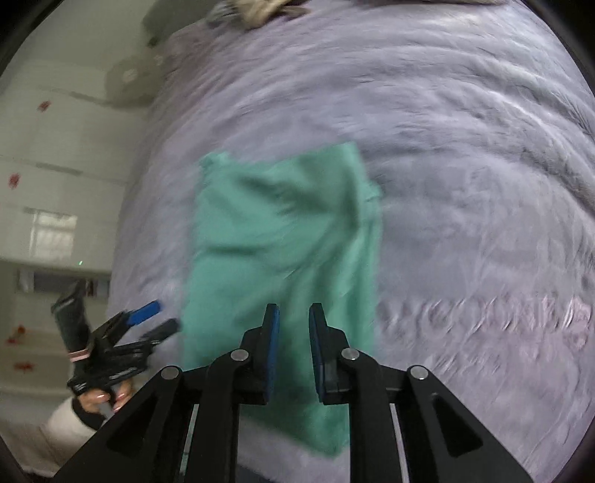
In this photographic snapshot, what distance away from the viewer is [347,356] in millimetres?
78

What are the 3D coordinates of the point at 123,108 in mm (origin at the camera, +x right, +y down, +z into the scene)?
(-1522, -1296, 1350)

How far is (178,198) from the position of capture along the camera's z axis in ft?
1.52

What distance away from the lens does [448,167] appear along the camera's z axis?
15.7cm

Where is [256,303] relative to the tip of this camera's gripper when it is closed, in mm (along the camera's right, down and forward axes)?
(-36, 19, 102)

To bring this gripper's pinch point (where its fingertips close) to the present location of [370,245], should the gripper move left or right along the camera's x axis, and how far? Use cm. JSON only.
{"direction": "right", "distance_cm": 7.0}

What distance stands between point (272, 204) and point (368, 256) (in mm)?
116

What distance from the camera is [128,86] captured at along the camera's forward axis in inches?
46.39

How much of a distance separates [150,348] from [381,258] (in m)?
0.26

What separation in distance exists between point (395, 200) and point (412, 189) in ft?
0.07

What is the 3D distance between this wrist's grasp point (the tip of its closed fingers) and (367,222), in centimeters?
11.3

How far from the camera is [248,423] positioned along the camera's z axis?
0.23 m

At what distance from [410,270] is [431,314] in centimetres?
4.2

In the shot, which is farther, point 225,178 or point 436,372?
point 225,178

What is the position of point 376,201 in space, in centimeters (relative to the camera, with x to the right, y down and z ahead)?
(8.1, -4.6, 20.1)

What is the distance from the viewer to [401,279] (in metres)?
0.18

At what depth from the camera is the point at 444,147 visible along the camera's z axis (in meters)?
0.16

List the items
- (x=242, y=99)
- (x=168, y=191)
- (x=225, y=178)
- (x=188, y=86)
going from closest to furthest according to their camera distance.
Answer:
(x=225, y=178)
(x=242, y=99)
(x=168, y=191)
(x=188, y=86)

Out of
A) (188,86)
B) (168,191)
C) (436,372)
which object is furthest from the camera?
(188,86)

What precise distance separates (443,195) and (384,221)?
0.06 metres

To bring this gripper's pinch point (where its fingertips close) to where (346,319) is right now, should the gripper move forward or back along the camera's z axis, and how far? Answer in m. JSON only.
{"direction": "forward", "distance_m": 0.053}

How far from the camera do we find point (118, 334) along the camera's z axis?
0.23 metres

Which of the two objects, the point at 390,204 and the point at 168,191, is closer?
the point at 390,204

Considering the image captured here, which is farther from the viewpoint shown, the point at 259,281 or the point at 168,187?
the point at 168,187

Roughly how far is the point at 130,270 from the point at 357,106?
2.515 feet

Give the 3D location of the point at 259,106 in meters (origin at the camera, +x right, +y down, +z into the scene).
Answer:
(-0.053, -0.247, 0.334)

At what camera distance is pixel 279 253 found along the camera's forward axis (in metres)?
0.23
